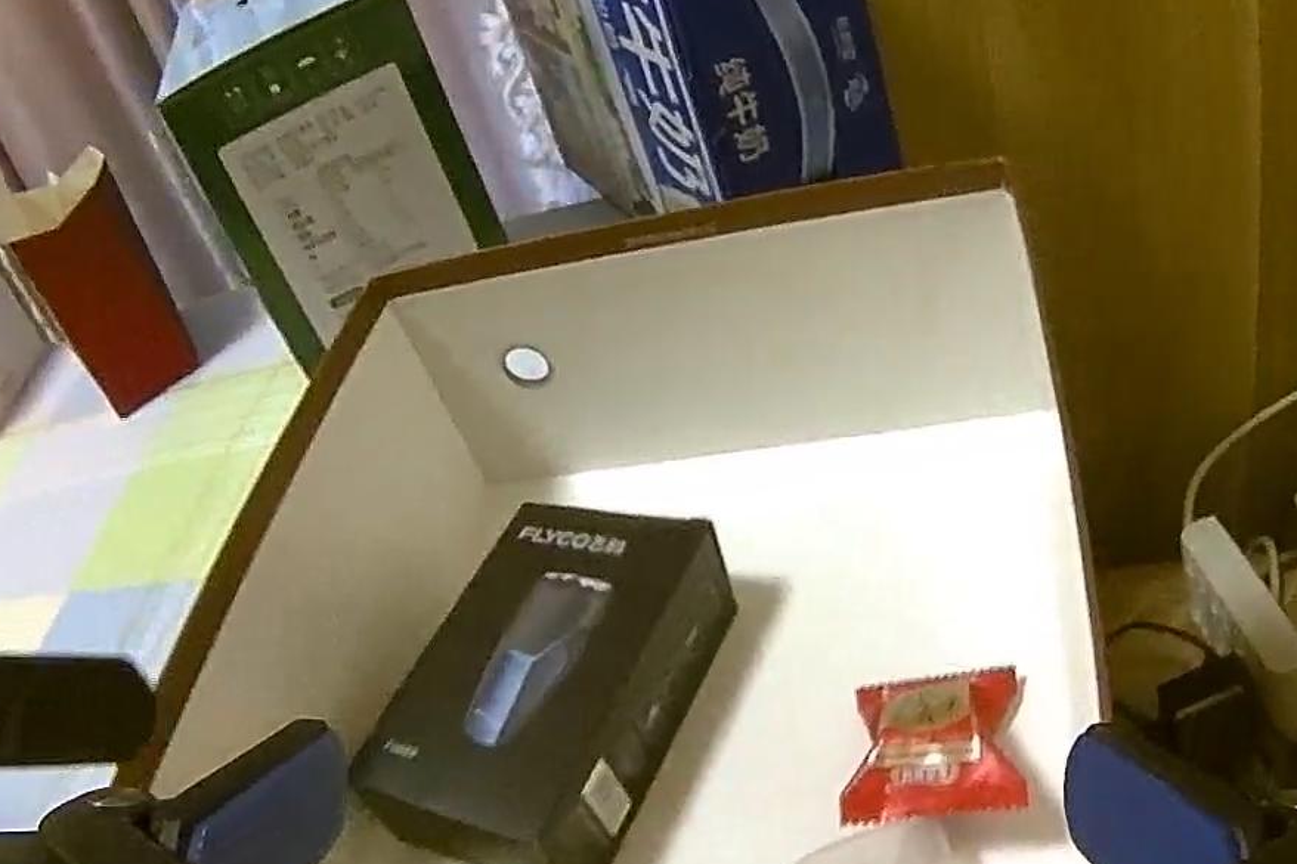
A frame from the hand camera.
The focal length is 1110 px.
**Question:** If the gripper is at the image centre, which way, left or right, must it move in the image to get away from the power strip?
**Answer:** left

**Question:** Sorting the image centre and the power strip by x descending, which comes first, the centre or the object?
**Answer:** the object

